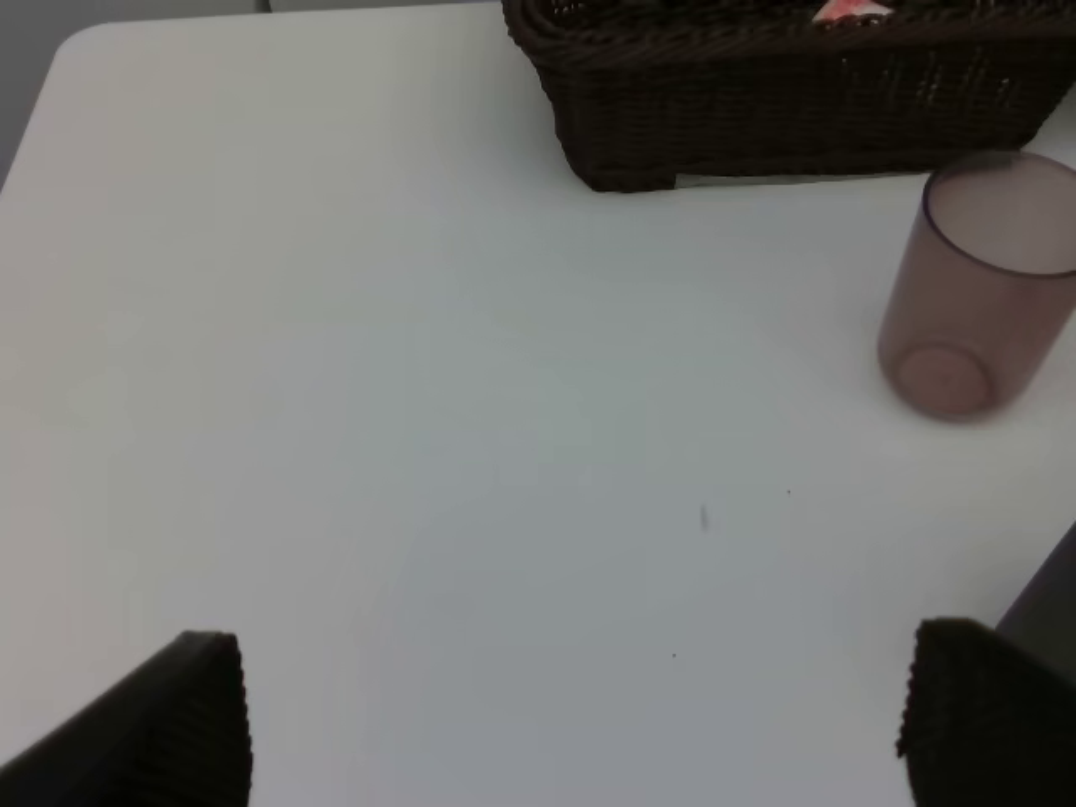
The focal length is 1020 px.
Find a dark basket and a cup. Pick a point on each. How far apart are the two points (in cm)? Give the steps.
Dark basket: at (791, 118), depth ~ 51.5 cm
Cup: at (975, 286), depth ~ 39.3 cm
Difference in the image plane ~ 10.7 cm
Depth difference = 51.5 - 39.3 = 12.2 cm
Distance = sqrt(difference in the image plane**2 + depth difference**2) = sqrt(10.7**2 + 12.2**2) = 16.2 cm
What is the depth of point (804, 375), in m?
0.481
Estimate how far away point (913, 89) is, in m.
0.501
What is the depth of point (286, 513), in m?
0.440
